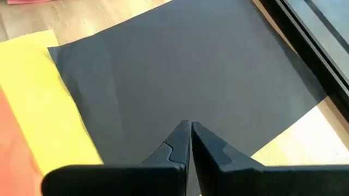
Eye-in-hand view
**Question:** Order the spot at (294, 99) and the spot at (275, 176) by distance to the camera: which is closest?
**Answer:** The spot at (275, 176)

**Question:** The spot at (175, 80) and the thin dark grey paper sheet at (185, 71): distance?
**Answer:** 1.9 centimeters

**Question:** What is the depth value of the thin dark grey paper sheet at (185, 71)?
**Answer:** 23.1 centimeters

